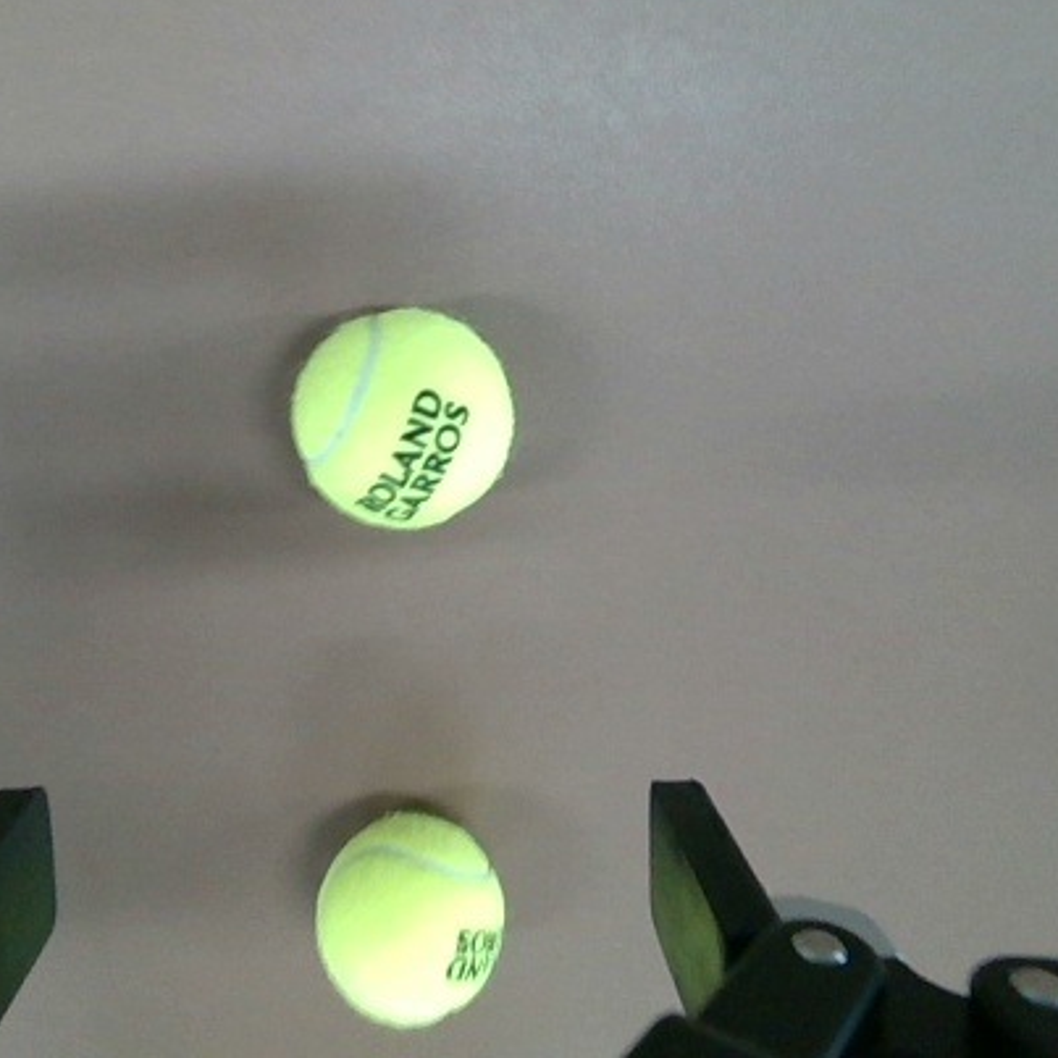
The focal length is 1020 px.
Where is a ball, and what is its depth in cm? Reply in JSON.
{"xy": [408, 920], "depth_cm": 34.3}
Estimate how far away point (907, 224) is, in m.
0.340
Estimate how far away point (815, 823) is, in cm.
39.8
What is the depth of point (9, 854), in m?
0.133
